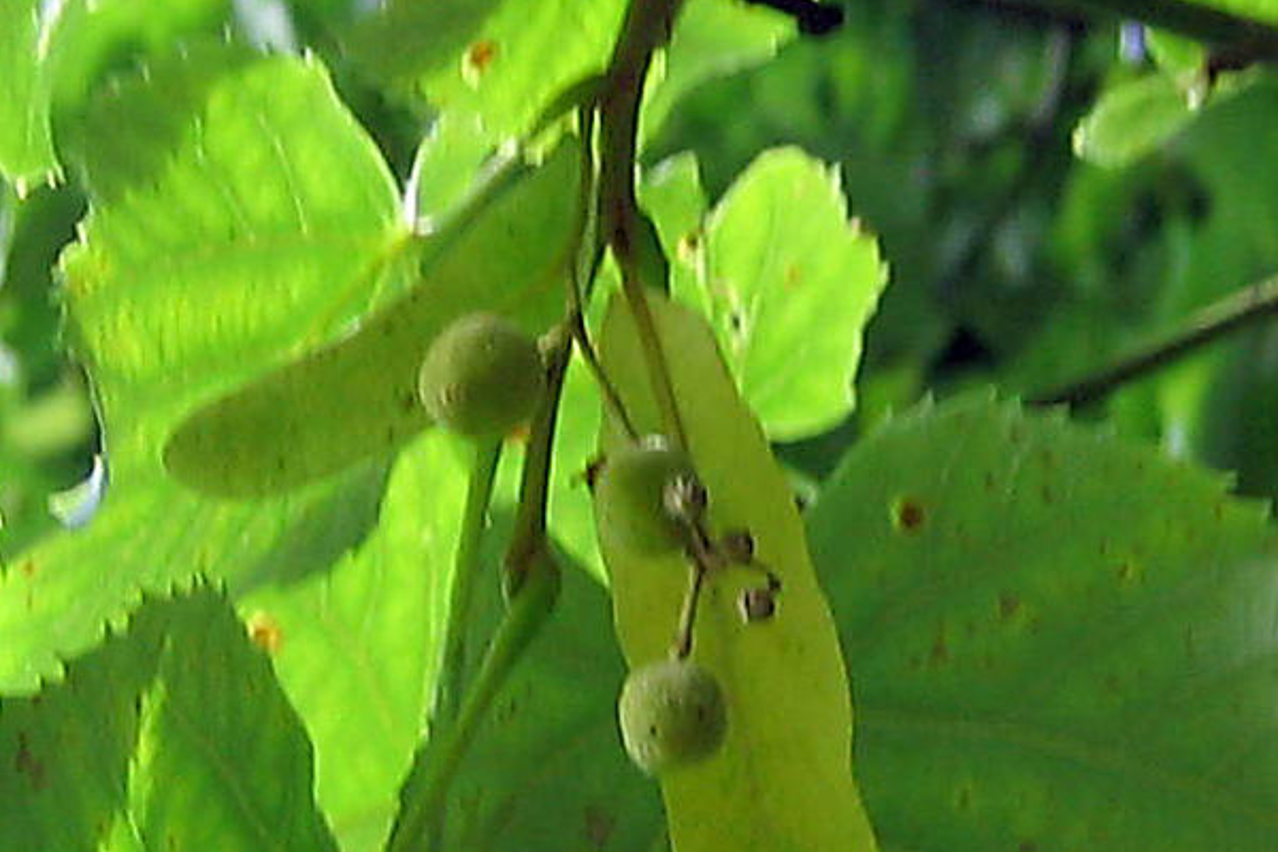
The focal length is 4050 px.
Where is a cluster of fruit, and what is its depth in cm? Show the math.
Pixel: (631, 514)
Opposite edges: (471, 316), (727, 729)
Apparent size = sqrt((727 - 471)^2 + (729 - 316)^2) = 486 px
Physical size ≈ 3.2 cm
Distance = focal length * physical size / apparent size = 4050 * 3.2 / 486 = 26.7 cm
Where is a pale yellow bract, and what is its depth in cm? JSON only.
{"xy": [767, 772], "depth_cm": 26.2}
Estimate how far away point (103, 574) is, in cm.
35.4
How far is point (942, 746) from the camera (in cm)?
31.8
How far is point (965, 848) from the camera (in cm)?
31.7
